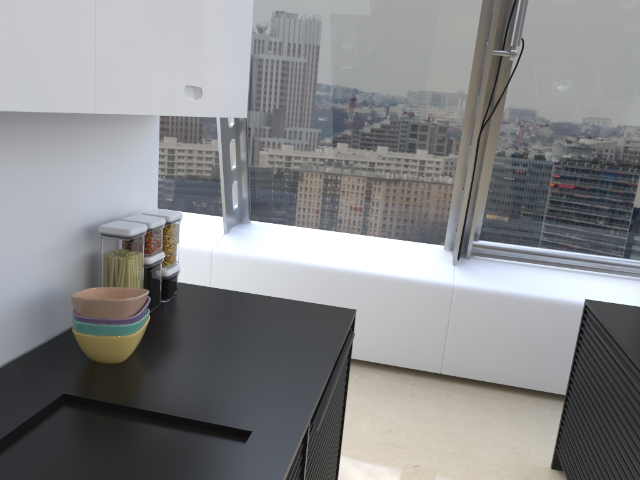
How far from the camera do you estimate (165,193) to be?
410cm

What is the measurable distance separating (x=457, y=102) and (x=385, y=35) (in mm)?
582

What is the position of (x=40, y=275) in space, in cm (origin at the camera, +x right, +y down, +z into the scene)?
(-78, 10, 154)

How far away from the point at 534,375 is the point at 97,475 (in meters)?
2.84

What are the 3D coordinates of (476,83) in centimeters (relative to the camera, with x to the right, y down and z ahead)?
(91, -91, 322)

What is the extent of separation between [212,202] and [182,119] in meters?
0.63

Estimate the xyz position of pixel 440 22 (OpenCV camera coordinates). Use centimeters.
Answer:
(68, -123, 314)

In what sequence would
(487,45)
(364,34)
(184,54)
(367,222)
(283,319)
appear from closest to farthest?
(184,54), (283,319), (487,45), (364,34), (367,222)

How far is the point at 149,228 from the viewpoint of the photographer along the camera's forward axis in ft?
5.85

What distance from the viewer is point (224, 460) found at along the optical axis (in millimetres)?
1162

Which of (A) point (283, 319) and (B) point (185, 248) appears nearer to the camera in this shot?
(A) point (283, 319)

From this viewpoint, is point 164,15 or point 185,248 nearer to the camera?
point 164,15

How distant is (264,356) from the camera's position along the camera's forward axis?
5.32 ft

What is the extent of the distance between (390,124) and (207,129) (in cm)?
125

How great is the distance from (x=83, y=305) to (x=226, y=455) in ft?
1.81

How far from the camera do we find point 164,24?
1349mm

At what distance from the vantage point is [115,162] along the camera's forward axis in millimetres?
1834

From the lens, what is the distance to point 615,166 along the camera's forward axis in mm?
3294

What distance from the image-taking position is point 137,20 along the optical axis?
4.04ft

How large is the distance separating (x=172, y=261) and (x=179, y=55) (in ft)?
2.58

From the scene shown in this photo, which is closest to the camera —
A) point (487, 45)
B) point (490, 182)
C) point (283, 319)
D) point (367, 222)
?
point (283, 319)

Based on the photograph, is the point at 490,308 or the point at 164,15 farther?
the point at 490,308

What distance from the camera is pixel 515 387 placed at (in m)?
3.46
